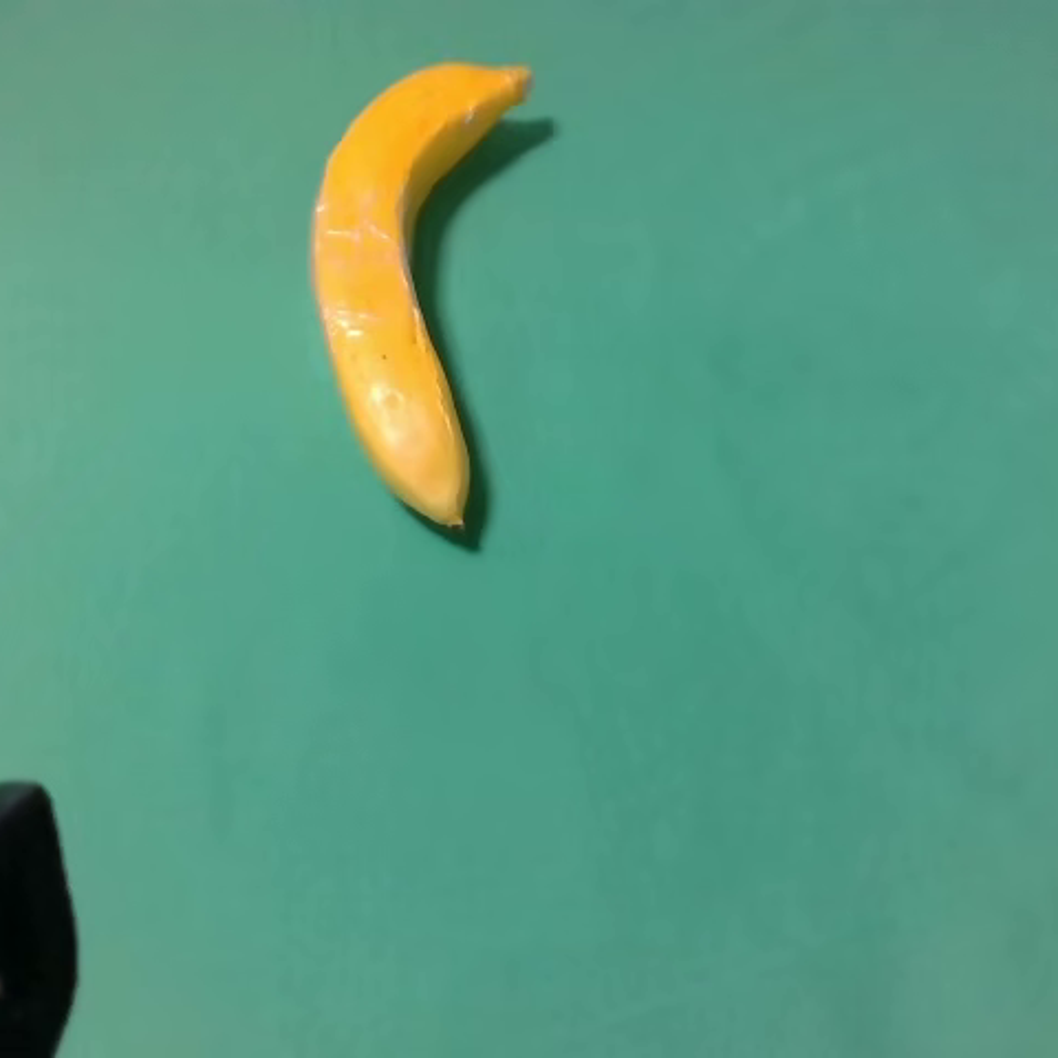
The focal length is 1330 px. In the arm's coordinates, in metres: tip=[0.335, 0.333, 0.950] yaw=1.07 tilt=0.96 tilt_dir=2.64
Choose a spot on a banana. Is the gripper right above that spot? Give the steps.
Banana: pixel (437, 111)
Where the gripper would land: below the picture
Gap right in the picture: about -0.044 m
Gap up in the picture: about 0.311 m
Picture right, in the arm's axes = (cos(yaw), sin(yaw)) = (cos(1.07), sin(1.07)) = (0.480, 0.877)
Picture up, in the arm's axes = (-sin(yaw), cos(yaw)) = (-0.877, 0.480)
Move = gap right * picture right + gap up * picture up = -0.044 * (0.480, 0.877) + 0.311 * (-0.877, 0.480) = (-0.294, 0.111) m
Target = tip + move = (0.335, 0.333) + (-0.294, 0.111) = (0.041, 0.444) m
Length of the move = sqrt((-0.294)^2 + 0.111^2) = 0.314 m
Lined up (within 0.02 m)? 0.314 >= 0.02, so no
